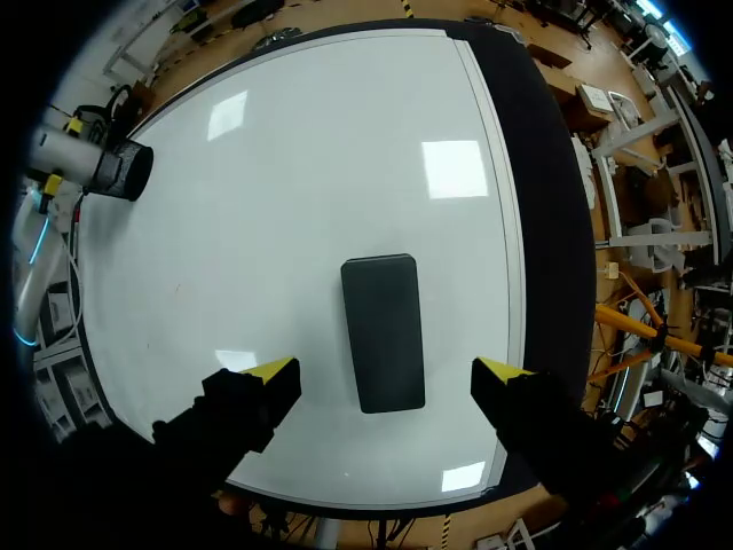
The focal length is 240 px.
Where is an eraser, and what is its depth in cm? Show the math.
Position in the image: (384, 332)
Opposite edges: (348, 337), (420, 330)
Size in pixels = √((420 - 348)² + (337 - 330)²) = 72 px
Physical size ≈ 4.6 cm
Depth = focal length · physical size / size in pixels = 240 · 4.6 / 72 = 15.3 cm
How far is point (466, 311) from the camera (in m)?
0.183
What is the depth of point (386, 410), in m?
0.153
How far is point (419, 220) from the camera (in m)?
0.180
